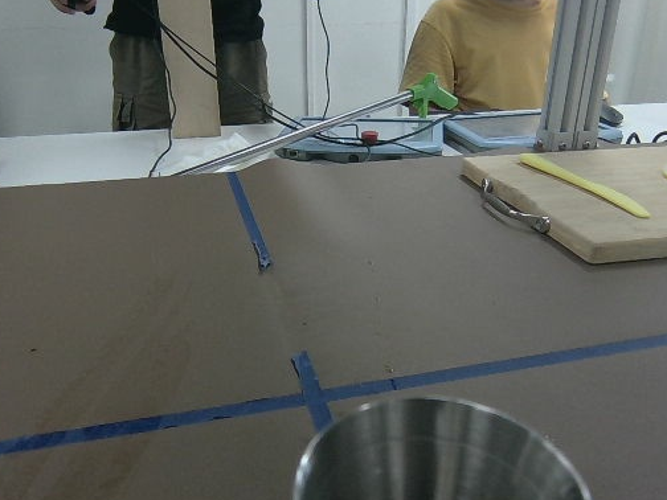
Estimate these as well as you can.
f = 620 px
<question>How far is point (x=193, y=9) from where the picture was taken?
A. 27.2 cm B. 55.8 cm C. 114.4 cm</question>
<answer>C</answer>
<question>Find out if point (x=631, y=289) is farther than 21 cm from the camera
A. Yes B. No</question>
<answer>A</answer>
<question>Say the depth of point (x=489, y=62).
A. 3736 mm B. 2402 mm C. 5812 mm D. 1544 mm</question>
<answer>D</answer>
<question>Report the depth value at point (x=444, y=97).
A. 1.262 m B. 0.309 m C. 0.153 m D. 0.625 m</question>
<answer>A</answer>
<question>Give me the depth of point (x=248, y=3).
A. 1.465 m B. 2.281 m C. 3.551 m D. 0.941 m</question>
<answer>A</answer>
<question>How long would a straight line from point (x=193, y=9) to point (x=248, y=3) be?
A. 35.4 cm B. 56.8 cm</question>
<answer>A</answer>
